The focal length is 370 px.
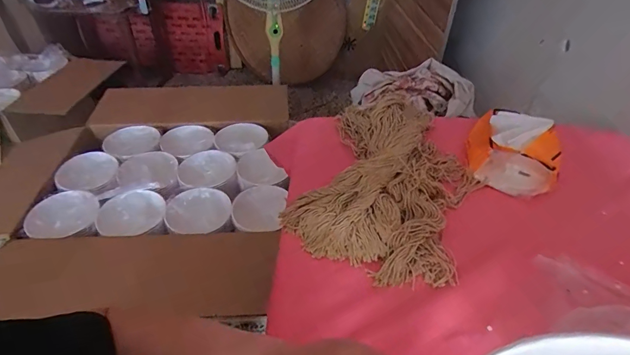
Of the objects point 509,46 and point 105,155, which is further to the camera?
point 509,46

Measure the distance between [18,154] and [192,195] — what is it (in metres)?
0.800

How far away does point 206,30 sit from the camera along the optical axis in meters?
2.581

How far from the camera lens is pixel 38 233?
901 mm

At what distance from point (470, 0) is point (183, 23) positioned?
6.014 ft

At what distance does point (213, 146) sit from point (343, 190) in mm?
746

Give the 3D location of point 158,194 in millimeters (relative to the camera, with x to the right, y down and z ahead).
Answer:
(-414, 46, 959)

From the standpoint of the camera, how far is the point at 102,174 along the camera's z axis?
42.25 inches

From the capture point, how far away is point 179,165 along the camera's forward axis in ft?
3.378

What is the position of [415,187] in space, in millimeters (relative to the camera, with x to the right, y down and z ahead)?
(135, 13, 496)

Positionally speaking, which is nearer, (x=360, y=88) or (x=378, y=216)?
(x=378, y=216)

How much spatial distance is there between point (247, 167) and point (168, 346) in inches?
32.85

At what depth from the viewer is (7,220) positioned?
5.021 feet

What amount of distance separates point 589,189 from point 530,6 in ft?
2.711

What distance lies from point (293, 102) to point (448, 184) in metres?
1.977

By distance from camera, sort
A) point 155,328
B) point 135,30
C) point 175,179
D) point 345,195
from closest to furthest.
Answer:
point 155,328 < point 345,195 < point 175,179 < point 135,30

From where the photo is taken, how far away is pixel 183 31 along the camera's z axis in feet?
8.187

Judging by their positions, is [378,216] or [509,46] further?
[509,46]

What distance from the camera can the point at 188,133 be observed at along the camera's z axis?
1.186 metres

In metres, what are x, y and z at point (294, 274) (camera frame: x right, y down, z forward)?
(-0.026, 0.118, 0.449)

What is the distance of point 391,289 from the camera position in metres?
0.427

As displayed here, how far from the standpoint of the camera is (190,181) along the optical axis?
104.6 cm

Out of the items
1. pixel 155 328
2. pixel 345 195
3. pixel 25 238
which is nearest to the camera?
pixel 155 328
